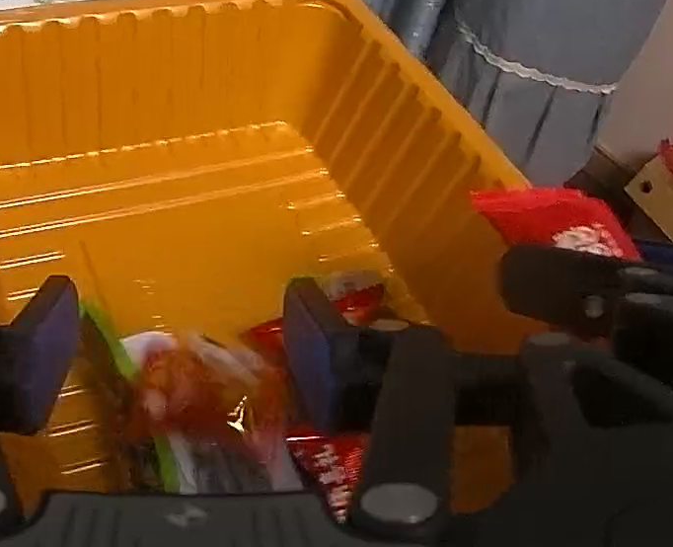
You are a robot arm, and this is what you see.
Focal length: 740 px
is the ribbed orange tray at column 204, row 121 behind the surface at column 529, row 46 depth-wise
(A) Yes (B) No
B
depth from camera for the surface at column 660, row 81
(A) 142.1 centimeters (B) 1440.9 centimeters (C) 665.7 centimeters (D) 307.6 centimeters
A
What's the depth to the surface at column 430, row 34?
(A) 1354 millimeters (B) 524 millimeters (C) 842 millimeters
A
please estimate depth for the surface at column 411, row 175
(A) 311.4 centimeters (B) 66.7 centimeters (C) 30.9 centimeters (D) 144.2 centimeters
C
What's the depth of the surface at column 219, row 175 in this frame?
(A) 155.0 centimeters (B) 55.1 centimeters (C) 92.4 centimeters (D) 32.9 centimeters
D
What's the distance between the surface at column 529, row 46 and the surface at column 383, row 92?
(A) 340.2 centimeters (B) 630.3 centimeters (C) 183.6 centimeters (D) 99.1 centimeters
D
